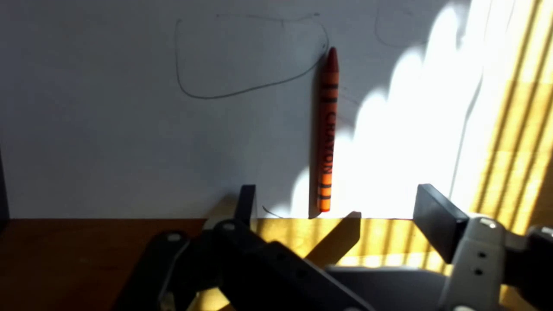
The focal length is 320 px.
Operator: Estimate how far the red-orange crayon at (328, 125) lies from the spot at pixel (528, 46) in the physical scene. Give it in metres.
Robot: 0.121
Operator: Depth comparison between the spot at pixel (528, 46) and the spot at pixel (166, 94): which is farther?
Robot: spot at pixel (528, 46)
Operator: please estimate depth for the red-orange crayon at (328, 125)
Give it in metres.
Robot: 0.156
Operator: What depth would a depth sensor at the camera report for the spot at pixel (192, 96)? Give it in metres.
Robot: 0.144
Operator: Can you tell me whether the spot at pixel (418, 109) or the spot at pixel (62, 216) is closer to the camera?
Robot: spot at pixel (62, 216)
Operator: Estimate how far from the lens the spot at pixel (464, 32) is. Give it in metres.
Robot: 0.163
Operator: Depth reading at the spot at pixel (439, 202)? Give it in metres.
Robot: 0.136
